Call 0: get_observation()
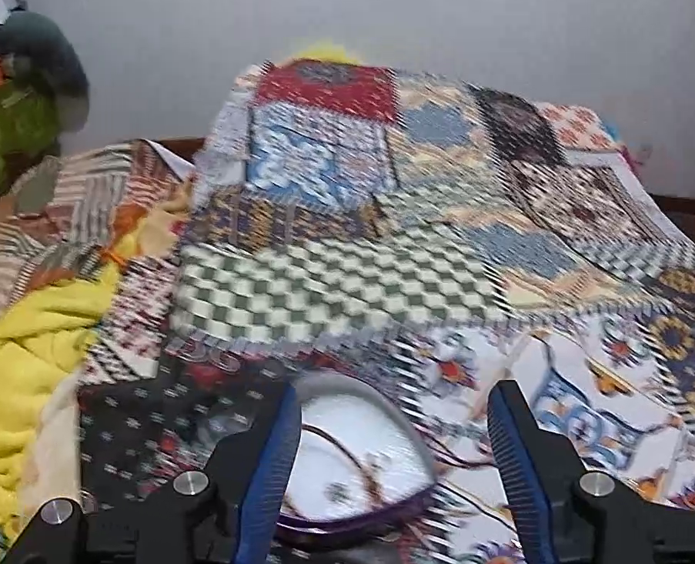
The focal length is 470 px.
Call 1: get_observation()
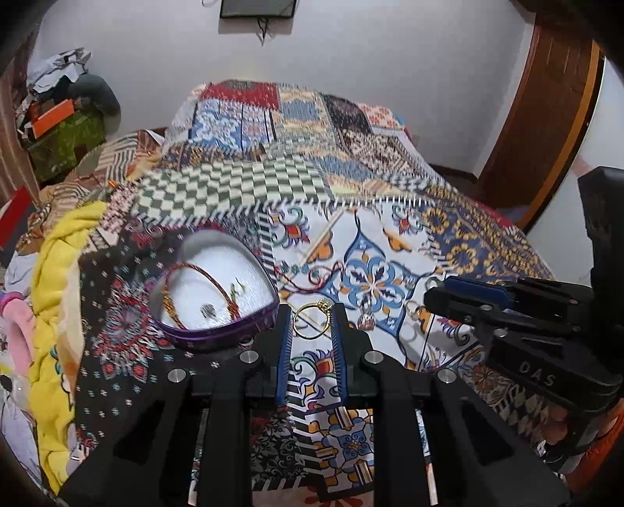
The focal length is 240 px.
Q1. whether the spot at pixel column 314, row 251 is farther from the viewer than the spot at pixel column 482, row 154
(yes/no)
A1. No.

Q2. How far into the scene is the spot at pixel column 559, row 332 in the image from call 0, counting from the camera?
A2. About 320 millimetres from the camera.

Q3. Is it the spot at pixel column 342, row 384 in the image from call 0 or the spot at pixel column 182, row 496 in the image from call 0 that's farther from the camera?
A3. The spot at pixel column 342, row 384 in the image from call 0 is the farther one.

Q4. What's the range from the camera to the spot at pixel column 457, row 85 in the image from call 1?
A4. Looks like 1235 millimetres.

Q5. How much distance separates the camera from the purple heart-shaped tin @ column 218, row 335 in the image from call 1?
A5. Somewhere near 149 millimetres.

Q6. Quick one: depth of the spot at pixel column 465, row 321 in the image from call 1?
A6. 121 millimetres.

